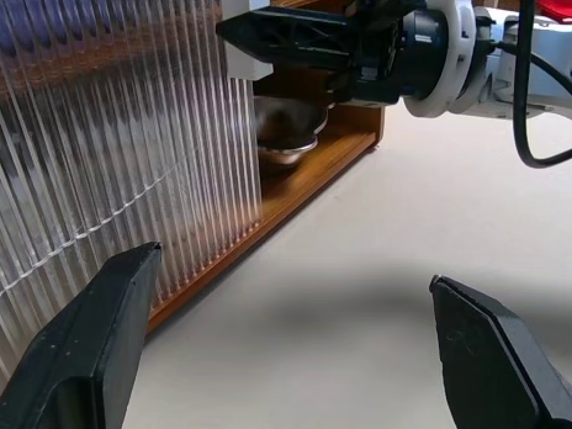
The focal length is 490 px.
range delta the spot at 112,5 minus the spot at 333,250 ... -5.9 in.
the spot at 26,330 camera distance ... 8.6 in.
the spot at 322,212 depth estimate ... 16.3 in.
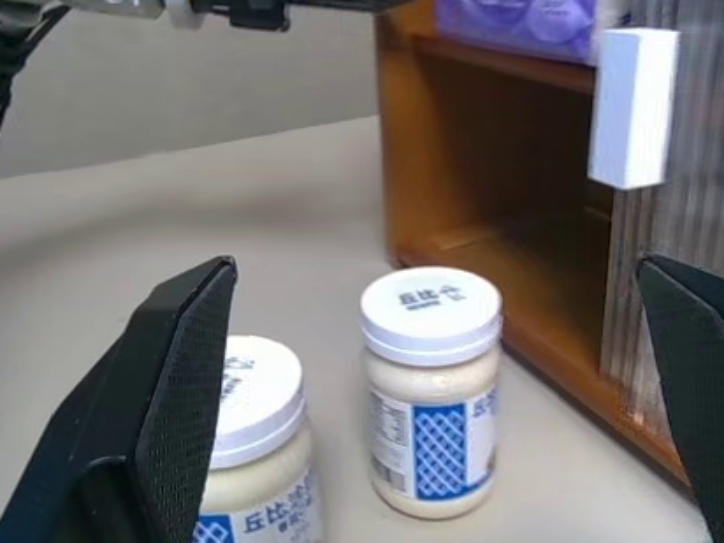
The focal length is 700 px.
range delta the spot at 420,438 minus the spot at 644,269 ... 6.3 in.
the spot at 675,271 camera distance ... 3.9 in.
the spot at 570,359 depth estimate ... 13.1 in.
